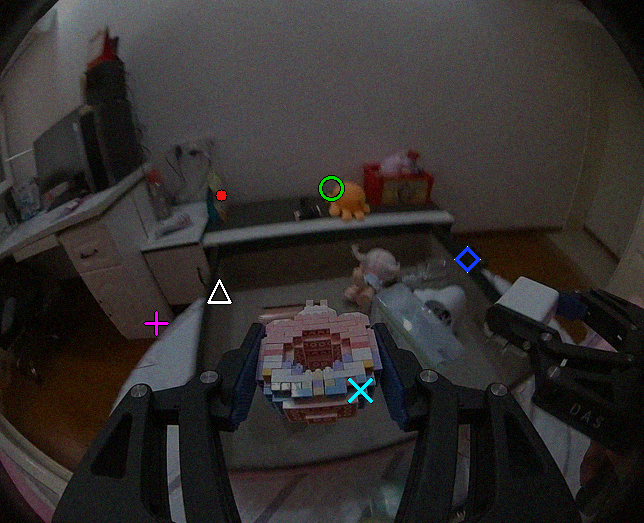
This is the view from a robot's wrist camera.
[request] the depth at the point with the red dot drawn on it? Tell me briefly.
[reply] I'd say 1068mm.
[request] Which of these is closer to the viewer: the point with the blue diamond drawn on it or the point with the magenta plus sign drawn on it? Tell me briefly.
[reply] Going with the point with the blue diamond drawn on it.
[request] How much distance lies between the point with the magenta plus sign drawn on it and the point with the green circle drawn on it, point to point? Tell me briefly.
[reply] Looks like 1119mm.
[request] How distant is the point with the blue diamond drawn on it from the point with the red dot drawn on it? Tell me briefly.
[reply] The distance is about 1076mm.
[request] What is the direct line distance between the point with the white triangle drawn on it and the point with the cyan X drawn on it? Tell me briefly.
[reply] Roughly 206mm in a straight line.
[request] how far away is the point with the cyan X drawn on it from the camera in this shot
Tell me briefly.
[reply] 80mm, roughly.
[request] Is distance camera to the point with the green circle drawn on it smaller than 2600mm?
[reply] yes
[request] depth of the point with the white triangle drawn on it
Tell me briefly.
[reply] Around 248mm.
